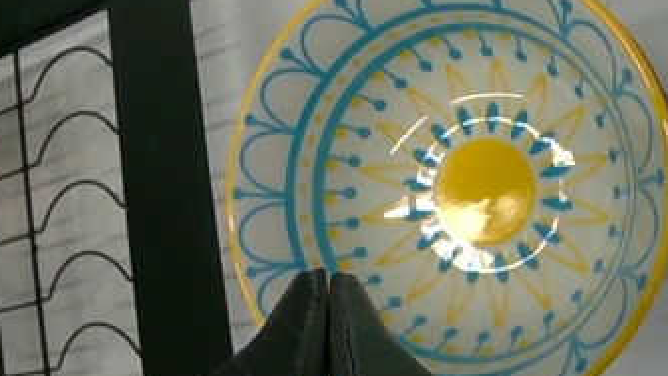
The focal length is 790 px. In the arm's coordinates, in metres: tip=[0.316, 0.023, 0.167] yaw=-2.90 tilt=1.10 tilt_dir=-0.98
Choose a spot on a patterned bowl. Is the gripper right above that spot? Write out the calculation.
Patterned bowl: at (460, 138)
Spot straight below the gripper: (502, 287)
Offset right in the picture ≈ -0.012 m
Offset up in the picture ≈ 0.044 m
Picture right, in the arm's axes = (cos(yaw), sin(yaw)) = (cos(-2.90), sin(-2.90)) = (-0.971, -0.239)
Picture up, in the arm's axes = (-sin(yaw), cos(yaw)) = (0.239, -0.971)
Move = offset right × picture right + offset up × picture up = -0.012 × (-0.971, -0.239) + 0.044 × (0.239, -0.971) = (0.022, -0.040) m
New position = tip + move = (0.316, 0.023) + (0.022, -0.040) = (0.338, -0.017) m
Distance to move = √(0.022² + (-0.040)²) = 0.046 m
Lined up (within 0.02 m)? 0.046 ≥ 0.02, so no
